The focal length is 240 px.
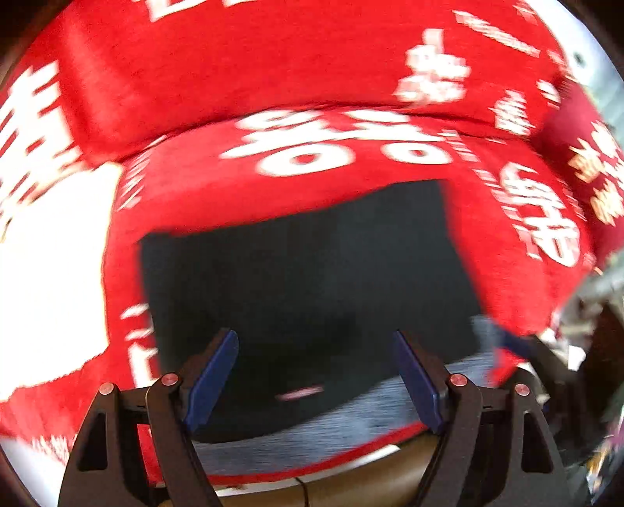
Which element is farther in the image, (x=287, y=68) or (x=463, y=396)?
(x=287, y=68)

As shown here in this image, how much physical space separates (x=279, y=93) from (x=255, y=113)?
59mm

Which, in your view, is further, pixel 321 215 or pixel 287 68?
pixel 287 68

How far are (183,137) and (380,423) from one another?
45.8 cm

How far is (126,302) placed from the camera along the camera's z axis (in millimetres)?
204

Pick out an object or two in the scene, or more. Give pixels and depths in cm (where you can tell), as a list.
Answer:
- red sofa seat [273,183]: 27.9 cm
- dark red pillow [585,156]
- white cloth [50,273]
- black pants [312,280]

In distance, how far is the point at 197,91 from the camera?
263mm

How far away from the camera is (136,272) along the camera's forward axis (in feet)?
0.72

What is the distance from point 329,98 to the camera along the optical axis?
0.35m

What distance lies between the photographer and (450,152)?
0.36 meters

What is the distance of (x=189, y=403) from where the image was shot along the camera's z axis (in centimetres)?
6.0

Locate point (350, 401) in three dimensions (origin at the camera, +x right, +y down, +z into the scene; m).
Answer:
(0.025, 0.092, 0.144)

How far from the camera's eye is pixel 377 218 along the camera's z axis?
18.7cm

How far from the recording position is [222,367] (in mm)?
90

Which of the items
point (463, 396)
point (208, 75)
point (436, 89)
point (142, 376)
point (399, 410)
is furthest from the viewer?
point (436, 89)

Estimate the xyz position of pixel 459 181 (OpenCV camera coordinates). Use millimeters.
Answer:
(237, -137, 325)

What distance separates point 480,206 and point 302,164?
28.3cm

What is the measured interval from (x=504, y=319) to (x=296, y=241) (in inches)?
11.37
